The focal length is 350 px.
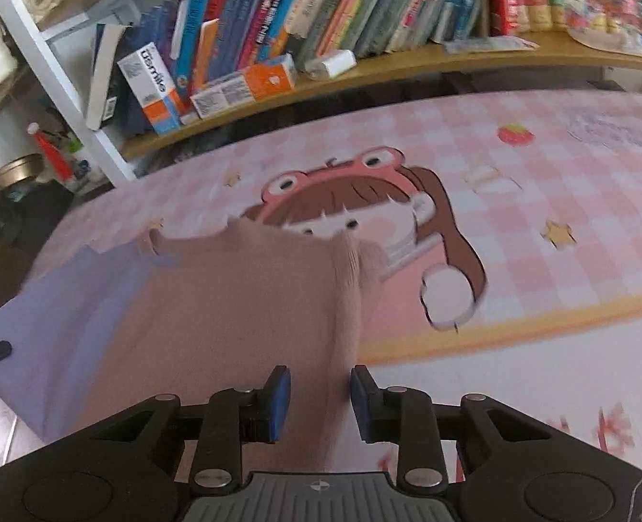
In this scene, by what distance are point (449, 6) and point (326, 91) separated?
213 millimetres

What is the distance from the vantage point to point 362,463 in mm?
144

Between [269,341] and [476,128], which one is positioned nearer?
[269,341]

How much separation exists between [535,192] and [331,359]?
0.20 m

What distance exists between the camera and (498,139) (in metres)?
0.30

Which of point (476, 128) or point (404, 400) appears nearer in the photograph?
point (404, 400)

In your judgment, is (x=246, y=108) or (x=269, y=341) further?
(x=246, y=108)

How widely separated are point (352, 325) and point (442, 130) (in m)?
0.24

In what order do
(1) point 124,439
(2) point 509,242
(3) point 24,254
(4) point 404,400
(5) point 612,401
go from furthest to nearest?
(3) point 24,254, (2) point 509,242, (5) point 612,401, (4) point 404,400, (1) point 124,439

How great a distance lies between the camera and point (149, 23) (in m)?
0.41

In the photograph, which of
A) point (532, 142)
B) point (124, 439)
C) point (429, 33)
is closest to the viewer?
point (124, 439)

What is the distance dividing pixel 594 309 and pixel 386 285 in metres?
0.13

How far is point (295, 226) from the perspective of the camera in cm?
29.6

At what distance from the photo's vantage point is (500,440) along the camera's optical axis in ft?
0.20

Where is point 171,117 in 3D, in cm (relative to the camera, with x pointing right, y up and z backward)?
(-22.1, 21.6, -47.2)

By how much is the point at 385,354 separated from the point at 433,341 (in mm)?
28

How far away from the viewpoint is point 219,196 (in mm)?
375

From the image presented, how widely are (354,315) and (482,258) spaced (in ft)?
0.31

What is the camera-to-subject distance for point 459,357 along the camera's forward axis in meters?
0.18

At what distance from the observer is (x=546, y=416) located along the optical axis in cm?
13.9

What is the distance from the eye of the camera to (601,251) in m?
0.19

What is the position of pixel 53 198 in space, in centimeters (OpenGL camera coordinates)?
(-53.3, 13.8, -56.8)

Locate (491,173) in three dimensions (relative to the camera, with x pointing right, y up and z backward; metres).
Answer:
(0.140, 0.075, -0.268)
